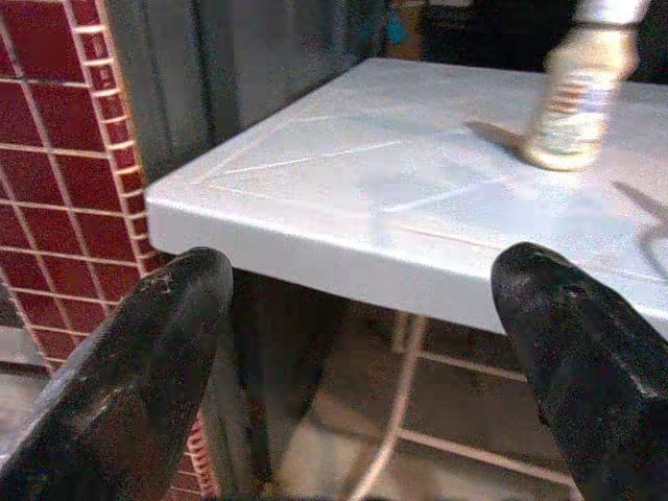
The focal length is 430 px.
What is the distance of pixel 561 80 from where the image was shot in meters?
0.355

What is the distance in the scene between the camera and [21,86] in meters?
0.283

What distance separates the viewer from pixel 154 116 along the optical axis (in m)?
0.317

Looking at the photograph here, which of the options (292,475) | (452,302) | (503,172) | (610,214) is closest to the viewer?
(452,302)

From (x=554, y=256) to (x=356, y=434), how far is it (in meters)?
0.926

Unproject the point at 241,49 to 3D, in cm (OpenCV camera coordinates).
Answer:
(-8.9, -18.5, 39.3)

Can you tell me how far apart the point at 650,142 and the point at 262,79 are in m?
0.434

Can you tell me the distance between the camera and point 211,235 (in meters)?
0.295

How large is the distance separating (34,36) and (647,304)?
1.286 ft

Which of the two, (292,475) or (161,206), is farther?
(292,475)

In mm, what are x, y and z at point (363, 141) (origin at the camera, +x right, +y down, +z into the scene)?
(26, -108, 429)

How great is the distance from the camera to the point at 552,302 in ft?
0.253

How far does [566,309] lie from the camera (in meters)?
0.074

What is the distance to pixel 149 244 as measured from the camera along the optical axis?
0.346 m

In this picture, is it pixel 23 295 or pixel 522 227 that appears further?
pixel 23 295

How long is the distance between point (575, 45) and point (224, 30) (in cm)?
29.2

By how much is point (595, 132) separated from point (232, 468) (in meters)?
0.640

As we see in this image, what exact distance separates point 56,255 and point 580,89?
464 millimetres

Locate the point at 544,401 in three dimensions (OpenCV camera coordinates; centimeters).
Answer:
(3.9, 2.9, 8.1)

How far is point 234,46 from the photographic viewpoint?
37.9 centimetres

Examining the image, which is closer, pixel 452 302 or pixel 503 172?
pixel 452 302

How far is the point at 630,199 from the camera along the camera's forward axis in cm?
34.4

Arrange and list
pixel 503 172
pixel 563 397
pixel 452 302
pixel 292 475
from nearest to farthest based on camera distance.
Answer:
pixel 563 397
pixel 452 302
pixel 503 172
pixel 292 475
